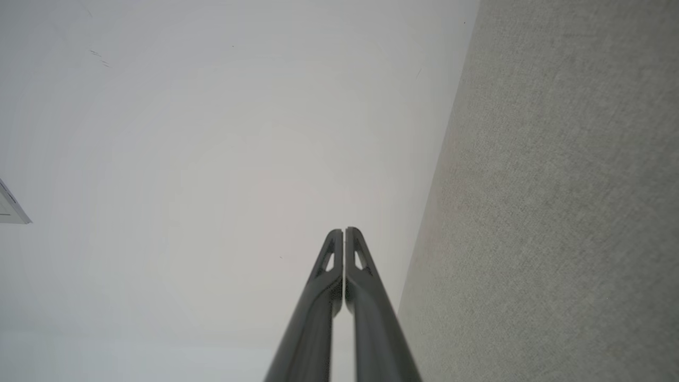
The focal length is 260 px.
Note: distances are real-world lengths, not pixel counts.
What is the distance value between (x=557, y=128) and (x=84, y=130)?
77.5cm

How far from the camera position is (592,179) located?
0.465 ft

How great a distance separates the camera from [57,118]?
51.3cm

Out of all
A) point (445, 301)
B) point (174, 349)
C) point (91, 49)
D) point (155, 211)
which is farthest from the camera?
point (174, 349)

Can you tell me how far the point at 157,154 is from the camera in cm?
56.9

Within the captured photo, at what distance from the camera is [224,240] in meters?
0.691

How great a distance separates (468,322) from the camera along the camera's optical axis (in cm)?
26.5

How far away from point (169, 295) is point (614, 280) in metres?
0.951

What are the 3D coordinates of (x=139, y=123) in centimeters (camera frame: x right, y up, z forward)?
(-41.5, 13.3, 53.6)

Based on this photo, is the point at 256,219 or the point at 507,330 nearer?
the point at 507,330

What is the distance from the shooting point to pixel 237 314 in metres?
0.828

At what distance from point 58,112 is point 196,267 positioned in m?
0.468

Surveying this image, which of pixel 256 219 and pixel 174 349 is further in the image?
pixel 174 349

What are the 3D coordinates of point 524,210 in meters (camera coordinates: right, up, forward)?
(0.139, -0.017, 0.193)

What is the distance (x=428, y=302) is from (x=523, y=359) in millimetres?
204

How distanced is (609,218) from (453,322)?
218 mm

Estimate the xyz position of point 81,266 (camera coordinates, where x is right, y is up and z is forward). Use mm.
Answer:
(-678, -207, 663)

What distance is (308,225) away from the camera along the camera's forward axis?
2.263 ft

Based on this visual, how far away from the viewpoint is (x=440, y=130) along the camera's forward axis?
1.905 feet

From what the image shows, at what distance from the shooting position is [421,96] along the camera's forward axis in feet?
1.792

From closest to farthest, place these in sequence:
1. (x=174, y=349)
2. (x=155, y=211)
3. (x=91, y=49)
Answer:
(x=91, y=49)
(x=155, y=211)
(x=174, y=349)

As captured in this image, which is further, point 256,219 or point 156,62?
point 256,219

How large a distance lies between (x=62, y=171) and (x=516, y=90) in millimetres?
840
